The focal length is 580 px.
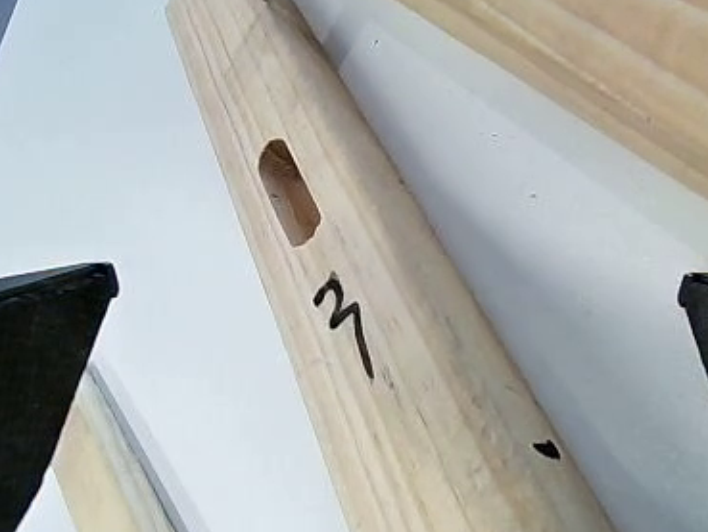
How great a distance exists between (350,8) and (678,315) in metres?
0.12

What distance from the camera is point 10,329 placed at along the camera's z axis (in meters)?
0.08

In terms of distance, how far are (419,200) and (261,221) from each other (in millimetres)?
37

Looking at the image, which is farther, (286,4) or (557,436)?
(286,4)

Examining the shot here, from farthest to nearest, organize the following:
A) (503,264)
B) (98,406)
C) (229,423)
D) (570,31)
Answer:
(98,406) > (229,423) > (503,264) > (570,31)

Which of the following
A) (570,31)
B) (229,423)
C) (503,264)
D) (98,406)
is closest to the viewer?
(570,31)

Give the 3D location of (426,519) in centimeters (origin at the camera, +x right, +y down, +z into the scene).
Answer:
(1.2, 3.9, 9.2)

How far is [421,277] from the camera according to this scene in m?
0.10

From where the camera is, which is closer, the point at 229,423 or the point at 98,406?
the point at 229,423

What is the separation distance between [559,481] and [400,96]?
0.10 m

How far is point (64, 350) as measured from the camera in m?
0.09

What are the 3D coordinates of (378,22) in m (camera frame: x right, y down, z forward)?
(0.007, -0.066, 0.154)

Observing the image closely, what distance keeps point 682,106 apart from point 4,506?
9.8 centimetres

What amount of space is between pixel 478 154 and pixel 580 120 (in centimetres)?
2.3

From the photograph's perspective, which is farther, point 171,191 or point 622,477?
point 171,191

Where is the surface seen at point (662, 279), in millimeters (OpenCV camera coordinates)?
(51, 2, 92)

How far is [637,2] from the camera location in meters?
0.08

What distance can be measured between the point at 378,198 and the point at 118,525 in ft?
0.41

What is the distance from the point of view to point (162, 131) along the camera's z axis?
22.8 centimetres

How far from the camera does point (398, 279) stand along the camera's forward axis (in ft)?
0.34

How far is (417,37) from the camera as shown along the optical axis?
5.61 inches

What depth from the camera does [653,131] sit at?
0.07m

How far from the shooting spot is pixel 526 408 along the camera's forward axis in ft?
0.31
